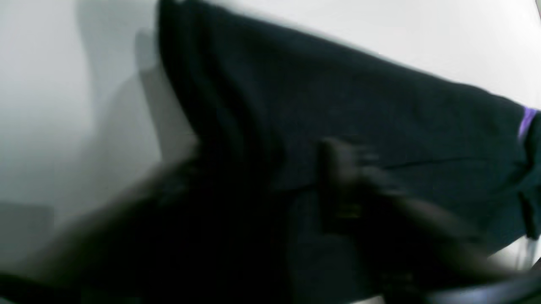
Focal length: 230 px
Estimate the camera's range to point (x=10, y=199). Reply in plain English.
=> The depth of point (x=10, y=199) is 81 mm.
